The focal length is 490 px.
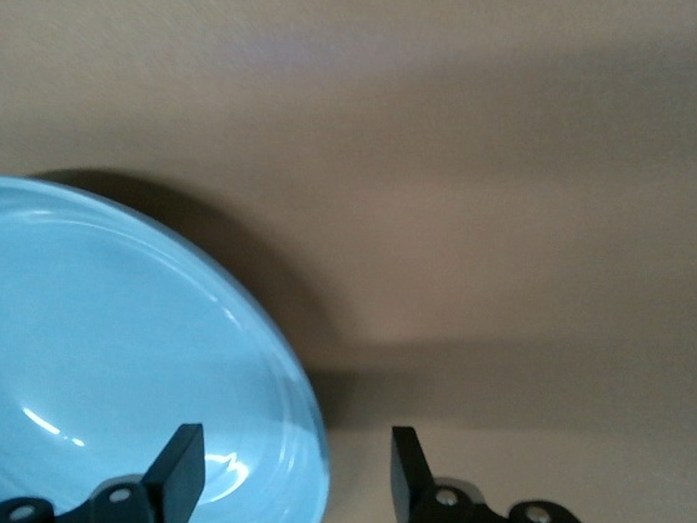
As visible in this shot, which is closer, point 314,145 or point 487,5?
point 487,5

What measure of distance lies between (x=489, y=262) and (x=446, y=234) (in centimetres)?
1.7

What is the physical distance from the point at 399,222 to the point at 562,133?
52mm

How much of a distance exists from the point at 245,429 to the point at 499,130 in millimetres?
141

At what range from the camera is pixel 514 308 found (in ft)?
0.52

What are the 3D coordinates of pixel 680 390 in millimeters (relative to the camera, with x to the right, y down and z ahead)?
(111, 44, 164)

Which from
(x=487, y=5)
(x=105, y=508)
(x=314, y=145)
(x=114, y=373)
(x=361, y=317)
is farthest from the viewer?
(x=114, y=373)

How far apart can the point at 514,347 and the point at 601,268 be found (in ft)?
0.12

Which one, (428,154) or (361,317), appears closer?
(428,154)

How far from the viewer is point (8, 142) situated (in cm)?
16.0

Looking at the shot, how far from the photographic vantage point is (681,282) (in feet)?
0.49

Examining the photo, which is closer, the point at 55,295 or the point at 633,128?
the point at 633,128

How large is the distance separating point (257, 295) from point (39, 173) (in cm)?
8.6

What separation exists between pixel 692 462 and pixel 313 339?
143 millimetres

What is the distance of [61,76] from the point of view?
149mm

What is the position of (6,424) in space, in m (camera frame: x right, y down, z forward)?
(-0.155, 0.074, 0.210)

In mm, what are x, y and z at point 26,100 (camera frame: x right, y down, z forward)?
(-104, -52, 153)

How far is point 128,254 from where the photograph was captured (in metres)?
0.16

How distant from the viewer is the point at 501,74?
133mm

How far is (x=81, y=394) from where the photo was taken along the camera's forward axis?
19.7 cm

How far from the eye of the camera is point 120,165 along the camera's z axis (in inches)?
6.22

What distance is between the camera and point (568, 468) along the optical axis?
0.601 ft

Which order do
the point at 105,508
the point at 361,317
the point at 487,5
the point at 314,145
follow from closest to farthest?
the point at 105,508 → the point at 487,5 → the point at 314,145 → the point at 361,317
